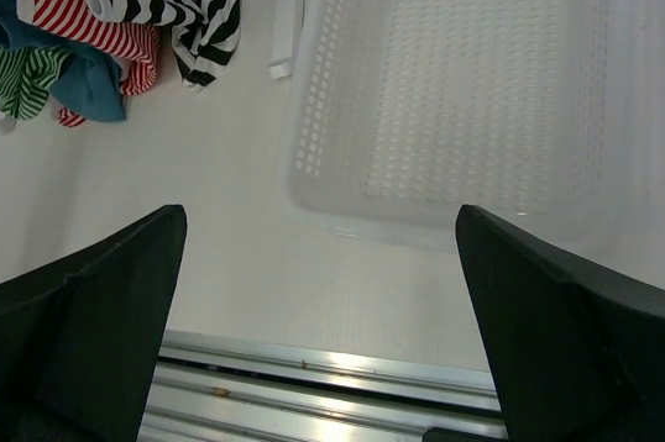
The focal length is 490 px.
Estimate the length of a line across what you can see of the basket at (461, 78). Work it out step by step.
True span ≈ 26.4 cm
Edge pixels: (299, 50), (629, 50)
Span in the image = 629 − 299 = 330 px
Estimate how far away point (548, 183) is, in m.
0.421
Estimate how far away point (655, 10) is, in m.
0.431
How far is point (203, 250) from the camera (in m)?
0.556
